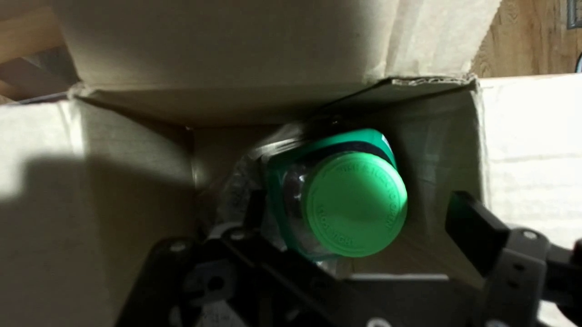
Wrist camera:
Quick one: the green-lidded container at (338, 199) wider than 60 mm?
yes
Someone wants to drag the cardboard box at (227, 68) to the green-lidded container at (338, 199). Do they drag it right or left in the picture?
right
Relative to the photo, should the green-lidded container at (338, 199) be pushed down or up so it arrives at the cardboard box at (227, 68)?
up
